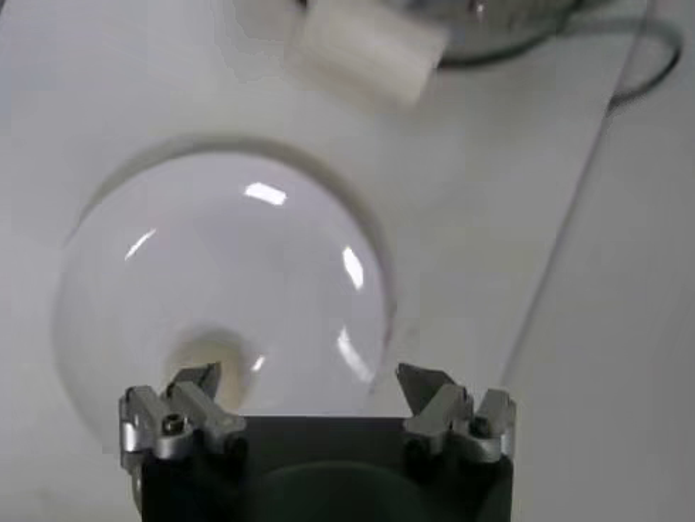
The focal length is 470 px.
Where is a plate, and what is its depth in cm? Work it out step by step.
Pixel: (185, 241)
Edge pixels: (57, 308), (384, 267)
Size in pixels = √((384 - 57)² + (308 - 267)²) = 330 px
Real size ≈ 30.4 cm
Distance from the camera = focal length × real size / size in pixels = 470 × 30.4 / 330 = 43.3 cm
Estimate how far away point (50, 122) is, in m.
0.43
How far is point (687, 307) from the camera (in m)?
0.52
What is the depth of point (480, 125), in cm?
49.0
